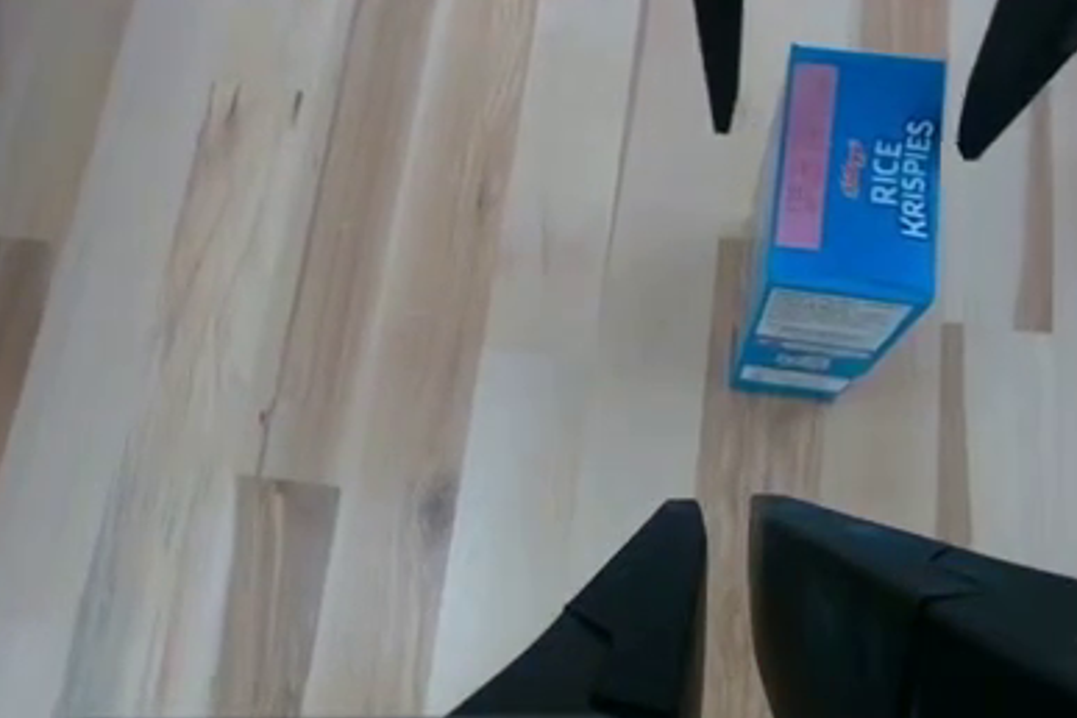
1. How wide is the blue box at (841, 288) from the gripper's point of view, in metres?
Around 0.046 metres, I'd say.
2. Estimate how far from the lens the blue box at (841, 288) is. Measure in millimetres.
Estimated at 233 millimetres.
